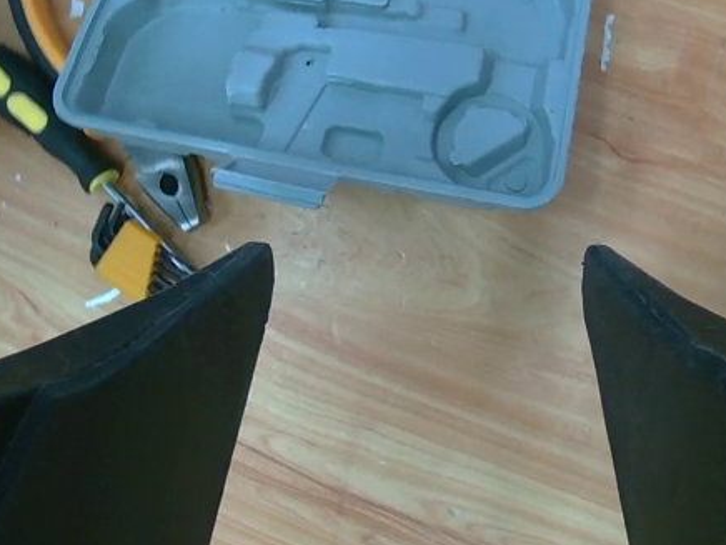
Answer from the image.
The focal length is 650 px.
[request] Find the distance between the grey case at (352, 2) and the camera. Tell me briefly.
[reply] 27.3cm or so.
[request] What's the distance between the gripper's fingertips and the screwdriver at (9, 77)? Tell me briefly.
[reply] It measures 24.0cm.
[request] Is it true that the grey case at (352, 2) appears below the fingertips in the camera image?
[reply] No.
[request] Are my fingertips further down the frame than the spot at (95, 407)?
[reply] No.
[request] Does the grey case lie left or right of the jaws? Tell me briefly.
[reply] Left, no doubt.
